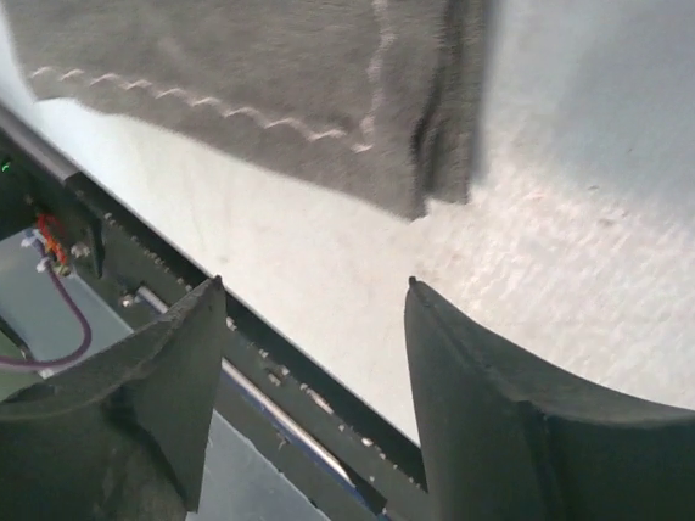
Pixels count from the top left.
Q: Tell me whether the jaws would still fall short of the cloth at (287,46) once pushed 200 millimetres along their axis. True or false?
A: false
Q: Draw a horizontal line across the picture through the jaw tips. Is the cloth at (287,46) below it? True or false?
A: false
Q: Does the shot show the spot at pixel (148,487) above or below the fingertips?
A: below
